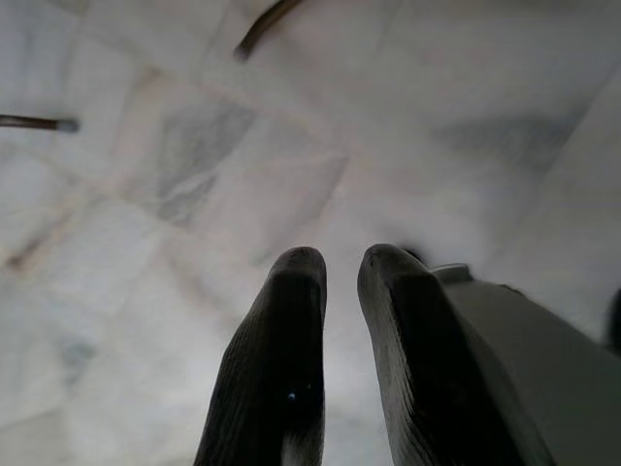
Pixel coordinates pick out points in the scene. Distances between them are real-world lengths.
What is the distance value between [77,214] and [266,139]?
17.32 inches

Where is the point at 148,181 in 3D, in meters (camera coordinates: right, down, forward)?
(-0.322, -0.101, 0.766)

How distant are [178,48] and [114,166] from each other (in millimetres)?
268

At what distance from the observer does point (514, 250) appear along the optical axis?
604 mm

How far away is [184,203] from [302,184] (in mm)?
232

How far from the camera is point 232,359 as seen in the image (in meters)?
0.066

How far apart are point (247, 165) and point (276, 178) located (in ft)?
0.192

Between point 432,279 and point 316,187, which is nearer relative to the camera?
point 432,279

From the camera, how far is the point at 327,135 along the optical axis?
26.24 inches

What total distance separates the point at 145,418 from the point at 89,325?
220mm

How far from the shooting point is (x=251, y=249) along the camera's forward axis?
699 millimetres

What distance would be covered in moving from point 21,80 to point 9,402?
0.700m

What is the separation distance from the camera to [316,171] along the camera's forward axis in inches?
26.39

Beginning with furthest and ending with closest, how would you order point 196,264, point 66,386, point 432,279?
point 66,386 > point 196,264 > point 432,279

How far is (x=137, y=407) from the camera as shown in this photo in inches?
30.95

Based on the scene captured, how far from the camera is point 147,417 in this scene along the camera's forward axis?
30.78 inches

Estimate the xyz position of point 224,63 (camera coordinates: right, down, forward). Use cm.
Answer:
(-16.8, -31.7, 73.6)

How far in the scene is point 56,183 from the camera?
0.821 metres

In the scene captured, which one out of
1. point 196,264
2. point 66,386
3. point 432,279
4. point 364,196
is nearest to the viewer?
point 432,279

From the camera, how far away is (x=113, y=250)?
0.787 metres

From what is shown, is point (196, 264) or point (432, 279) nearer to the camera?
point (432, 279)

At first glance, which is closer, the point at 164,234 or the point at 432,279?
the point at 432,279

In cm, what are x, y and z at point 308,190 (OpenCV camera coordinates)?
(-1.1, -7.2, 67.4)
